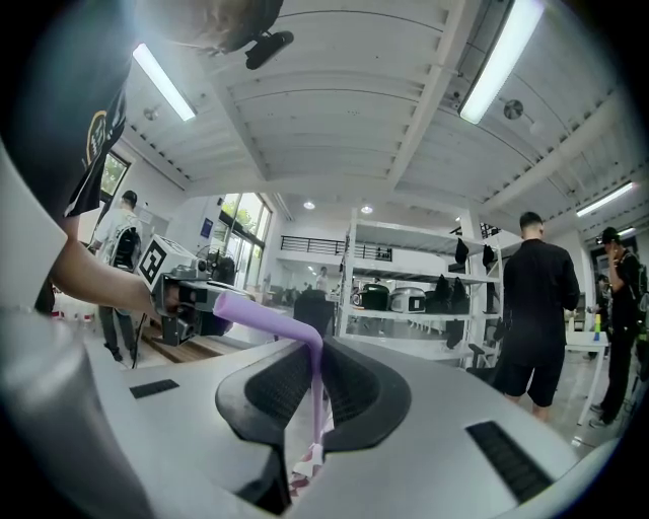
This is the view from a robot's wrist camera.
[request] Say the depth of the spot at pixel (426, 212).
A: 1561 cm
B: 936 cm
C: 562 cm
[reply] C
[request] Say the depth of the spot at pixel (192, 288).
A: 10 cm
B: 17 cm
C: 30 cm
[reply] B
[request] Say the depth of the spot at pixel (381, 226).
A: 93 cm
B: 144 cm
C: 222 cm
[reply] B
[request] Say the depth of the spot at pixel (260, 275).
A: 1027 cm
B: 619 cm
C: 373 cm
[reply] B
[request] Say the depth of the spot at pixel (373, 223).
A: 145 cm
B: 253 cm
[reply] A
